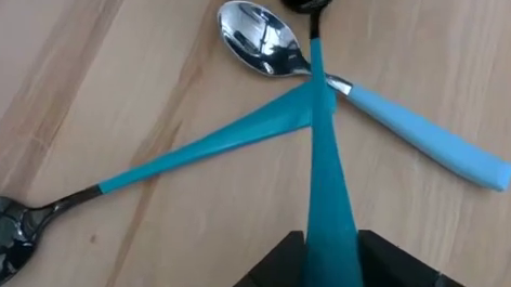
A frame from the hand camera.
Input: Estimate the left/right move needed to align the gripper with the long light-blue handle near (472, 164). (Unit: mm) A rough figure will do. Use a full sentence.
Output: I need to move sideways to line up with the long light-blue handle near (472, 164), and the move is 74 millimetres right.
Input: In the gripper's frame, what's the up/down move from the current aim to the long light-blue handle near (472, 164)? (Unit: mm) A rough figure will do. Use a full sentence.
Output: The up/down move of the end effector in its own frame that lines it up with the long light-blue handle near (472, 164) is 6 millimetres up.
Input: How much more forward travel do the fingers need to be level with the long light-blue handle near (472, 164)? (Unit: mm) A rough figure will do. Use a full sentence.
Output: Along where the gripper points, the separation between its tips and the long light-blue handle near (472, 164) is 65 millimetres.
